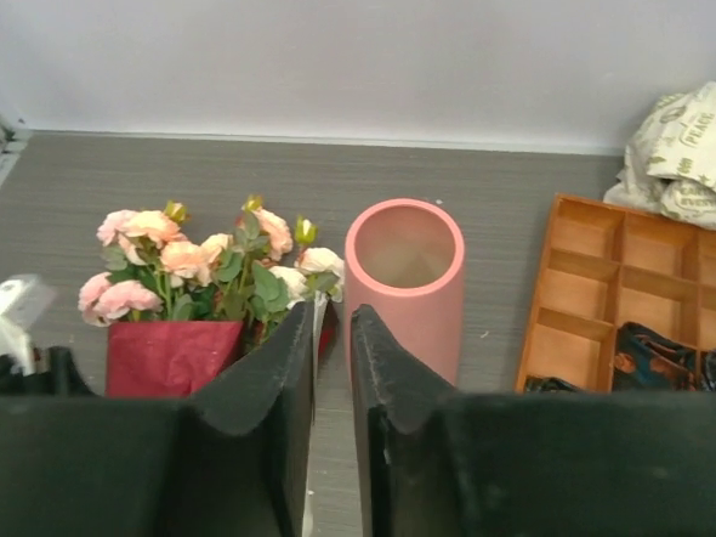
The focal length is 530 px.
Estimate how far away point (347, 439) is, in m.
0.58
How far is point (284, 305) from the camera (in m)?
0.63
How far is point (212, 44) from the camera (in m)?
0.74
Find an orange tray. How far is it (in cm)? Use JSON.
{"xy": [674, 276], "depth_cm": 60.3}
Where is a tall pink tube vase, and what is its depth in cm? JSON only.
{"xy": [405, 242], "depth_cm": 43.8}
